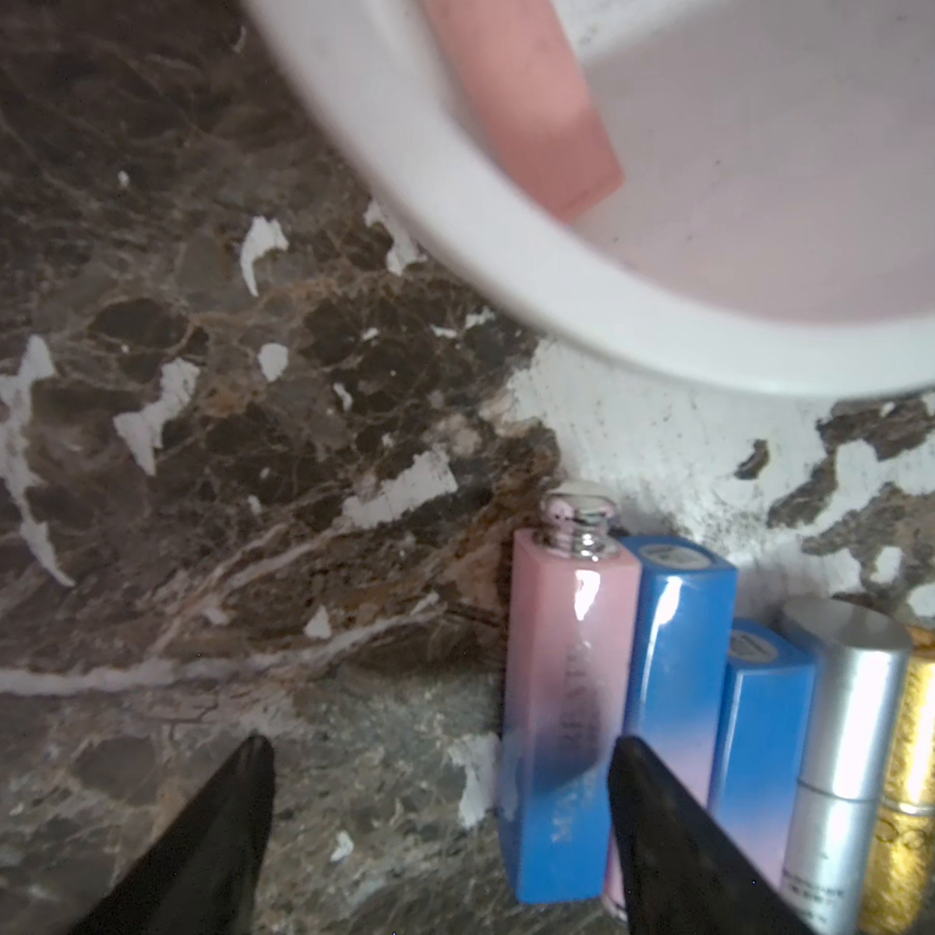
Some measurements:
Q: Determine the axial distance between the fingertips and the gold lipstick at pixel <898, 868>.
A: 0.6 cm.
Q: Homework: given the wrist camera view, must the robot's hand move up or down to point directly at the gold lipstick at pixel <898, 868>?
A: Down.
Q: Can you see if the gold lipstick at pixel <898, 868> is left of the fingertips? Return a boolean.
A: False
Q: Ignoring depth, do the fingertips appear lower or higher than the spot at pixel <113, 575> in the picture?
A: Lower.
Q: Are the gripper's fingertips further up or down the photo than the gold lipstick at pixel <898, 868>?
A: Up.
